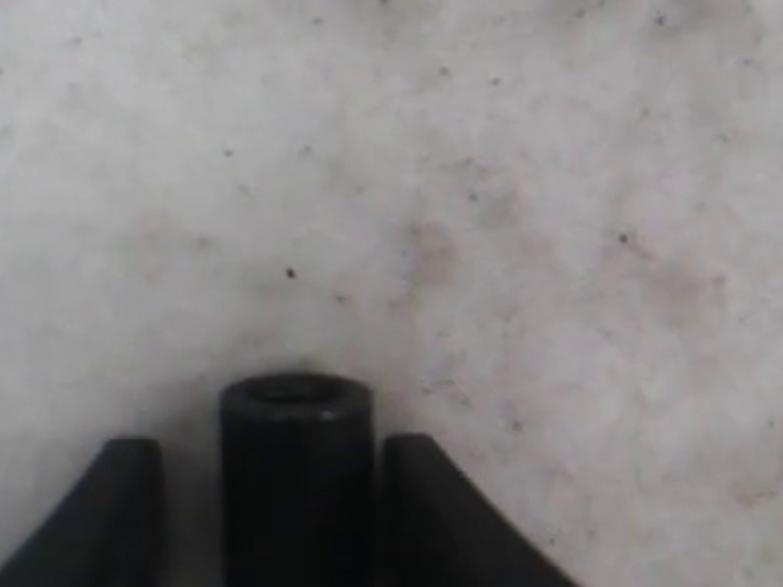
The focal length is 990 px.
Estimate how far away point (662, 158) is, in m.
0.122
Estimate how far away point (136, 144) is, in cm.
11.7
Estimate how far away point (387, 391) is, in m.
0.123
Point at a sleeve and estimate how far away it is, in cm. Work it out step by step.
Location: (298, 539)
Opposite edges: (221, 543), (375, 541)
Apparent span = sqrt((375 - 221)**2 + (543 - 541)**2) = 154 px
Physical span ~ 1.8 cm
Depth = focal length * physical span / apparent span = 990 * 1.8 / 154 = 11.6 cm
